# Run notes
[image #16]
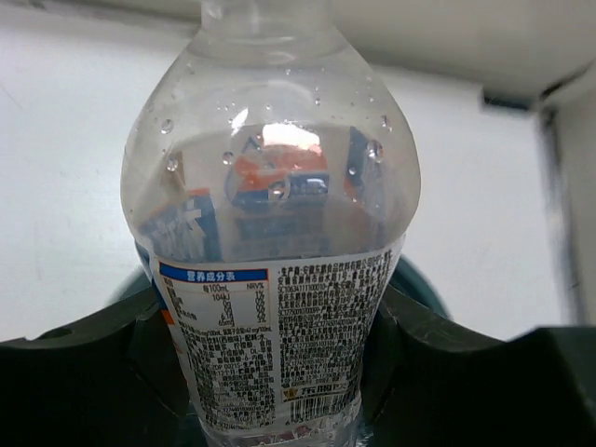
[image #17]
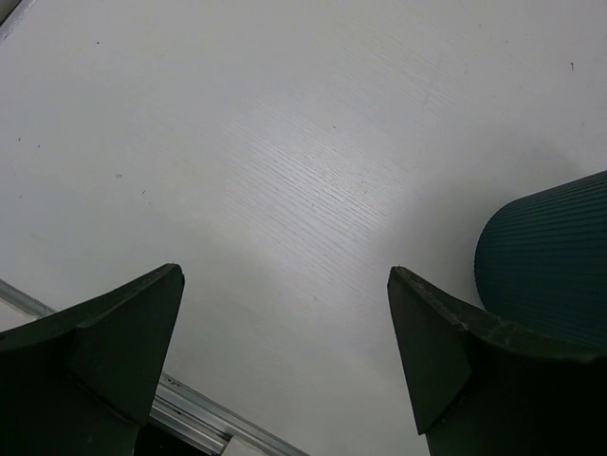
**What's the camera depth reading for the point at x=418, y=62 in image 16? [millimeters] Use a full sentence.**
From the lens, the point at x=418, y=62 in image 16 is about 567 mm away.

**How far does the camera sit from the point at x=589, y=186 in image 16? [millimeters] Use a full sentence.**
The z-distance from the camera to the point at x=589, y=186 in image 16 is 623 mm.

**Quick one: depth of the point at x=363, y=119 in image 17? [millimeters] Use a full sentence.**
The point at x=363, y=119 in image 17 is at a depth of 390 mm.

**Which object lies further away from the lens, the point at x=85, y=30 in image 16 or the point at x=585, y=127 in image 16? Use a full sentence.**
Between the point at x=85, y=30 in image 16 and the point at x=585, y=127 in image 16, the more distant from the lens is the point at x=585, y=127 in image 16.

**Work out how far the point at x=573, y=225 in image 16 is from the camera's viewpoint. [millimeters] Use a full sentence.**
The range from the camera to the point at x=573, y=225 in image 16 is 615 mm.

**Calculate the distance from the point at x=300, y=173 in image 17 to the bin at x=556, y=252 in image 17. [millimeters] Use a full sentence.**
The straight-line distance between the point at x=300, y=173 in image 17 and the bin at x=556, y=252 in image 17 is 229 mm.

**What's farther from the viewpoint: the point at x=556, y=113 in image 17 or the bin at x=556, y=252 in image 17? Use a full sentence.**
Measured from the camera, the farther of the point at x=556, y=113 in image 17 and the bin at x=556, y=252 in image 17 is the point at x=556, y=113 in image 17.

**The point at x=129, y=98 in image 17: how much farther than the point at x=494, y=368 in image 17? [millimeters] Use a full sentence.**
The point at x=129, y=98 in image 17 is more remote from the camera than the point at x=494, y=368 in image 17 by 288 mm.

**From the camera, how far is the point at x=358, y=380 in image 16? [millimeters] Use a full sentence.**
The camera is separated from the point at x=358, y=380 in image 16 by 87 mm.

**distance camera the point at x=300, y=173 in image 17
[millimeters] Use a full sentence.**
The camera is separated from the point at x=300, y=173 in image 17 by 377 mm.

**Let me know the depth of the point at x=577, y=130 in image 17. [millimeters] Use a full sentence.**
Seen from the camera, the point at x=577, y=130 in image 17 lies at a depth of 430 mm.

